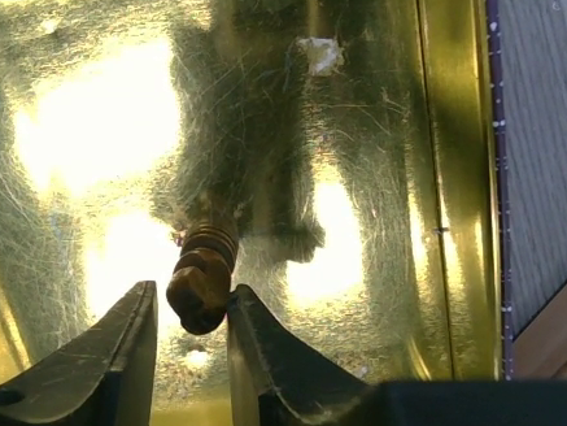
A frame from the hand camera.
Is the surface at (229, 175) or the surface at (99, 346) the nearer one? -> the surface at (99, 346)
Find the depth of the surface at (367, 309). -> ~180 millimetres
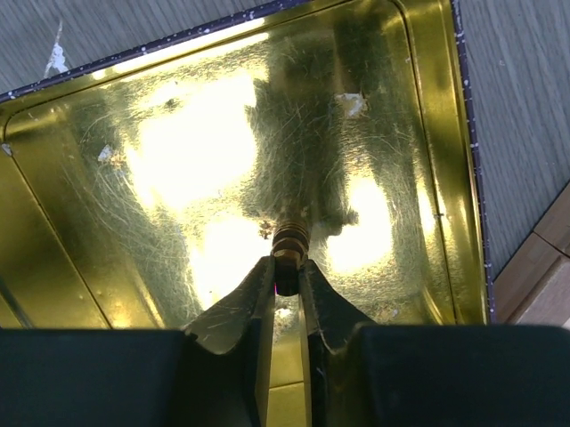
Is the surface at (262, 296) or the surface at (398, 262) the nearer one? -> the surface at (262, 296)
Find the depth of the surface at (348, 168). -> ~160 millimetres
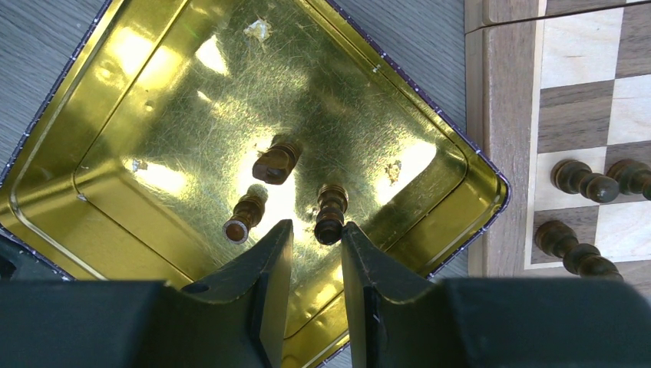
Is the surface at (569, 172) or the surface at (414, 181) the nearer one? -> the surface at (569, 172)
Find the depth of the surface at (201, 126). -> ~181 millimetres
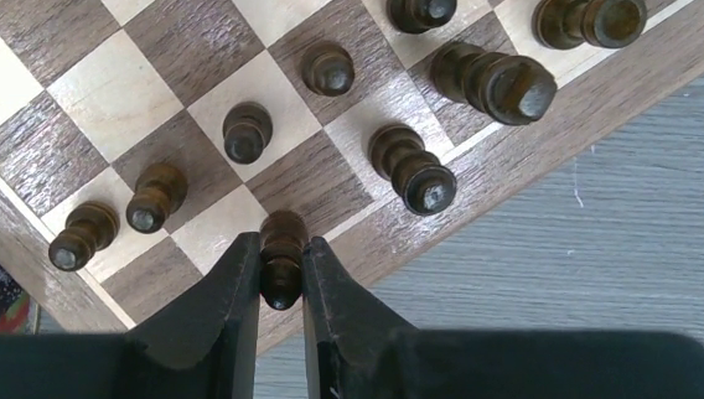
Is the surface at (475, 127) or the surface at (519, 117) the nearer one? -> the surface at (519, 117)
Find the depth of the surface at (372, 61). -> ~162 millimetres
